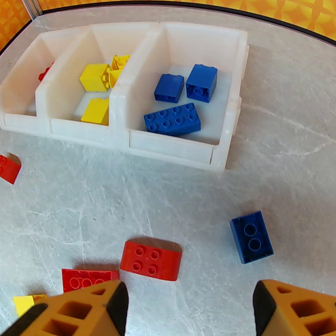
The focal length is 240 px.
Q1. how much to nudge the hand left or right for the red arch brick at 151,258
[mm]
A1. 36 mm left

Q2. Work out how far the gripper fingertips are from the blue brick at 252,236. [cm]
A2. 15.1 cm

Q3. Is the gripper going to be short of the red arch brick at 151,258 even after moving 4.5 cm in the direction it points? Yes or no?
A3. yes

